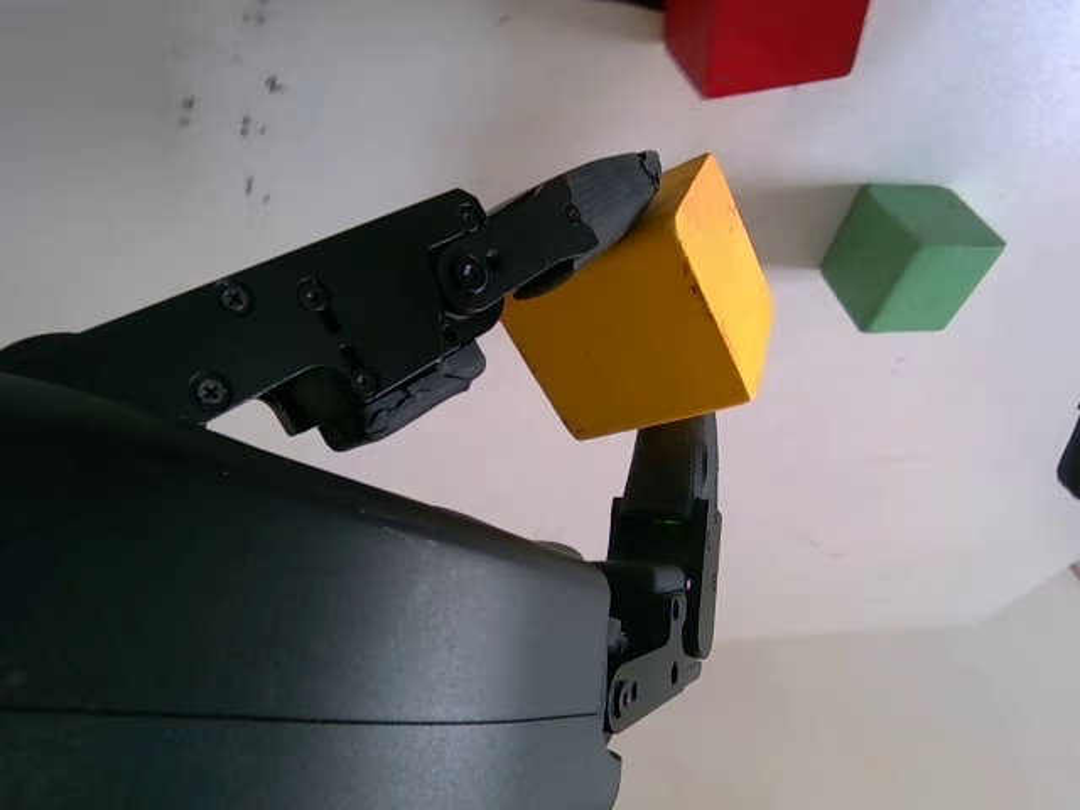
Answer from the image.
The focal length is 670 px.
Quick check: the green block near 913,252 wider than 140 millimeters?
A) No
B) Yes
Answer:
A) No
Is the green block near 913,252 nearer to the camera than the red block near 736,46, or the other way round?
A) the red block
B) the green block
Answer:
A) the red block
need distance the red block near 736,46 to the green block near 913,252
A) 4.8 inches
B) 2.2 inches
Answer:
A) 4.8 inches
